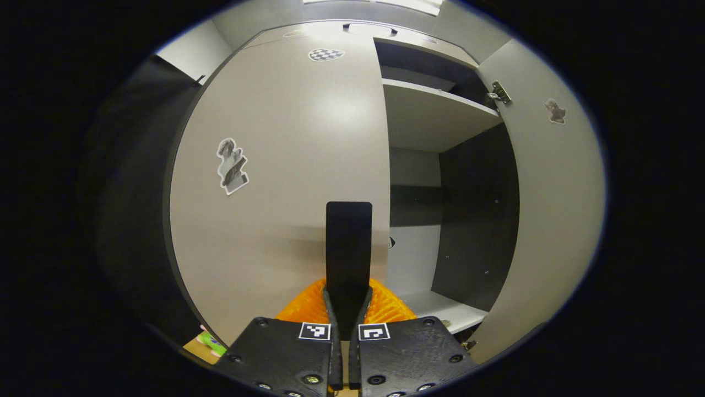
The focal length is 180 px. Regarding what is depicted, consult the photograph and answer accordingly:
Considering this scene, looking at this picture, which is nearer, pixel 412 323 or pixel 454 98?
pixel 412 323

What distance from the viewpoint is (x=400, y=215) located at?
0.33 meters

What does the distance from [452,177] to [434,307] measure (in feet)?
0.98

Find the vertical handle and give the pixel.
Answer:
[348, 242]

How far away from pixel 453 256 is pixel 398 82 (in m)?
0.35

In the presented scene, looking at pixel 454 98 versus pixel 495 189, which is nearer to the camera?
pixel 454 98

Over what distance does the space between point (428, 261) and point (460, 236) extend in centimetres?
10.2

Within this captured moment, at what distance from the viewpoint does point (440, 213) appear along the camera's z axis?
340mm

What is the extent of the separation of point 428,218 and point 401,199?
7.3 centimetres

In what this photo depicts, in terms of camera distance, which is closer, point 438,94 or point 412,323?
point 412,323

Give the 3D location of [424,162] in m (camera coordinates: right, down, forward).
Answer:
(0.154, -0.093, 0.343)

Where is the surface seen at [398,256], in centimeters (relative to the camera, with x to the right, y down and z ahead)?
(9.4, 12.7, 33.0)

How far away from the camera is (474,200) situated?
251 millimetres

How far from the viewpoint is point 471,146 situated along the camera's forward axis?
0.24 meters

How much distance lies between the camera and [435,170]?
34.6 centimetres

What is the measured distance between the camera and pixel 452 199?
0.31 meters

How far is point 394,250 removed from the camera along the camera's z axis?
0.33 metres

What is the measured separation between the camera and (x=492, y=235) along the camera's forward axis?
0.21 metres
